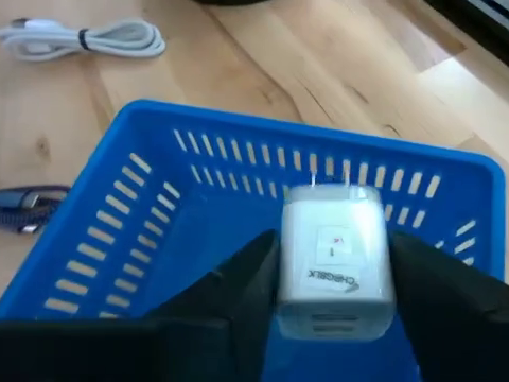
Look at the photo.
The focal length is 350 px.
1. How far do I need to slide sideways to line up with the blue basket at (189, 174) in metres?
left by 0.068
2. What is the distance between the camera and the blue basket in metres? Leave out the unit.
0.169
